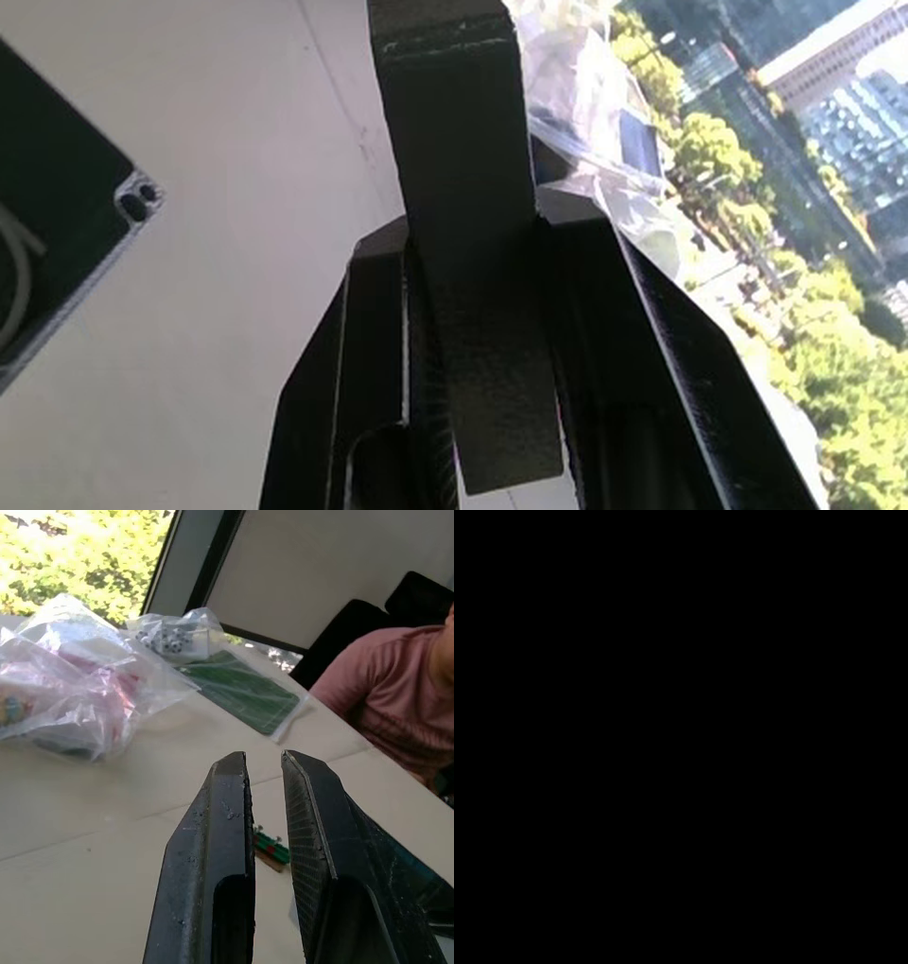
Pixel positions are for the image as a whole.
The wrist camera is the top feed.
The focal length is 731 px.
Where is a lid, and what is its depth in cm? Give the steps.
Position in the image: (462, 227)
Edges: (406, 209), (535, 188)
Size in the image = sqrt((535 - 406)**2 + (209 - 188)**2) = 131 px
Actual size ~ 1.5 cm
Depth = focal length * actual size / size in the image = 731 * 1.5 / 131 = 8.4 cm
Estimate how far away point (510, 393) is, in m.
0.09
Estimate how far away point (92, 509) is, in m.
0.16
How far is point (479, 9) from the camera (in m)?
0.08
